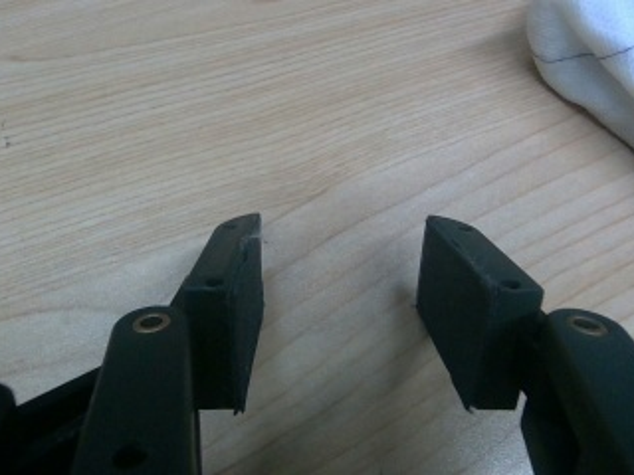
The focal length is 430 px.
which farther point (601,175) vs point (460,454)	point (601,175)
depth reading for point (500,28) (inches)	6.3
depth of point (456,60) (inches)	5.9
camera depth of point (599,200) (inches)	4.9
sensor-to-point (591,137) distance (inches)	5.4
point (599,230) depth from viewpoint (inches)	4.7
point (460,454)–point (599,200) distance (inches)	3.3
